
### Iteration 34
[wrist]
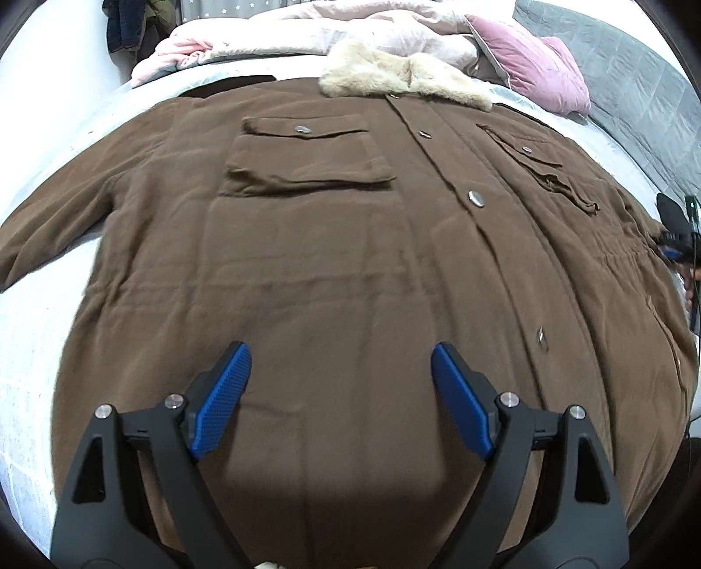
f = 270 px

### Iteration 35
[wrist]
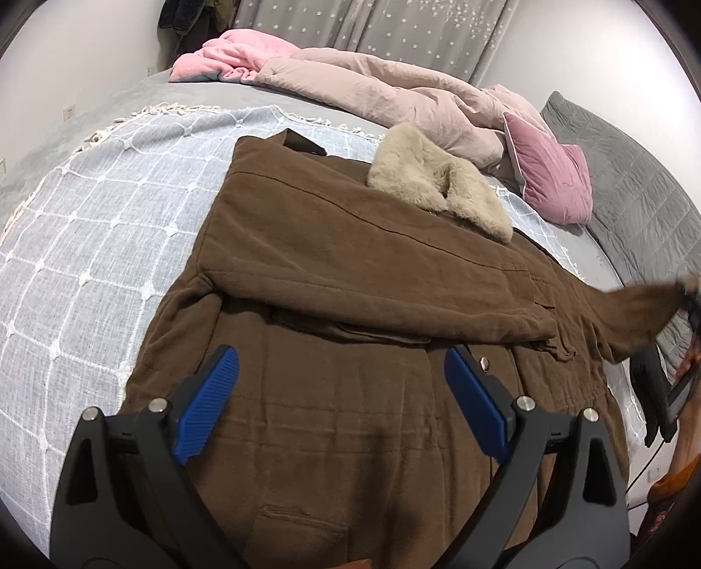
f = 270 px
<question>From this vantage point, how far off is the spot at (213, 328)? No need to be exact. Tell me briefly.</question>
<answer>153mm or so.</answer>
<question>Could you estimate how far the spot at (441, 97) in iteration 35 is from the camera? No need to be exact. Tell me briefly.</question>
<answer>It's about 664mm away.</answer>
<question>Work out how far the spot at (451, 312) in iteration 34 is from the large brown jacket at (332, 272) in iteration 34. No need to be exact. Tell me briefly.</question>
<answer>57mm</answer>
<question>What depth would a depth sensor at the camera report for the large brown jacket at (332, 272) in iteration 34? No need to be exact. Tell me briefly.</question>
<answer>It's about 122mm away.</answer>
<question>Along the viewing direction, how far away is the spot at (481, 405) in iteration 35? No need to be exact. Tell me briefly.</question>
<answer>The depth is 75mm.</answer>
